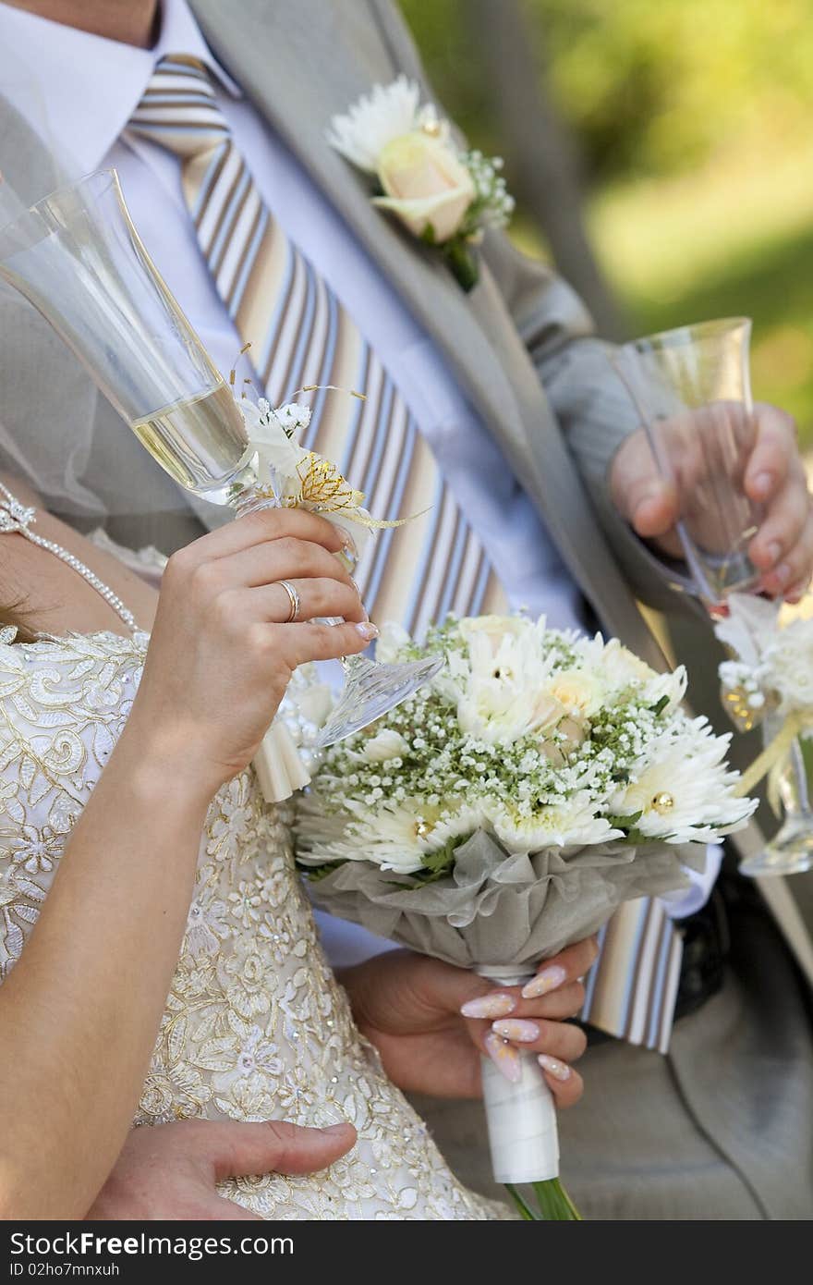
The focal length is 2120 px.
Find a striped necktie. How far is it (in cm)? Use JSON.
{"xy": [366, 455], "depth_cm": 105.7}
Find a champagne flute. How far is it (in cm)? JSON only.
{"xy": [714, 503], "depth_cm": 101.6}
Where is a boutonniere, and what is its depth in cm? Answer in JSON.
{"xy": [423, 174], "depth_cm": 111.7}
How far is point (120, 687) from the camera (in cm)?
81.6
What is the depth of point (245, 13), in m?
1.14
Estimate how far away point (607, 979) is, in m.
1.03
